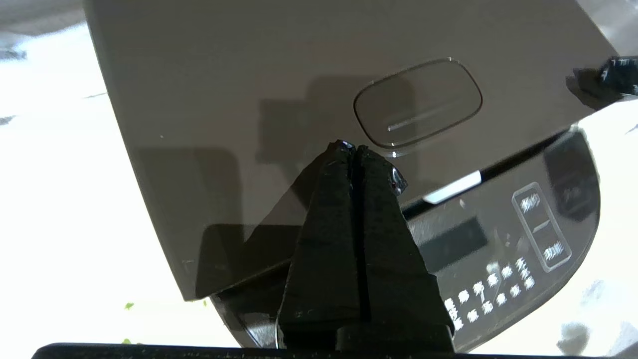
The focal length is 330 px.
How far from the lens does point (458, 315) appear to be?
162mm

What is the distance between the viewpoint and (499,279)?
0.167m

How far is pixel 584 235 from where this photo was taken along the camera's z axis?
0.179m

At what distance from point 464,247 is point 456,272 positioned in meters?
0.014

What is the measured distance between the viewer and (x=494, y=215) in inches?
6.71

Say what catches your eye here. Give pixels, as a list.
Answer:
- oval release button (417,102)

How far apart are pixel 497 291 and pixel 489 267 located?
1.3 cm

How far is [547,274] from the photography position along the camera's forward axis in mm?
171

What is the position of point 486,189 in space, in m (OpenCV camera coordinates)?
(0.087, 0.002, 0.170)

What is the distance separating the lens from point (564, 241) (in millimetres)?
176

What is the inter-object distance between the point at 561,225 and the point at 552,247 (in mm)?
14

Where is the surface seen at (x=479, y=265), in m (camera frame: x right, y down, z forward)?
(0.082, 0.041, 0.166)

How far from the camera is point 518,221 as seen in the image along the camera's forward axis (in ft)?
0.566

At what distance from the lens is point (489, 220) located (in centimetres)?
17.0
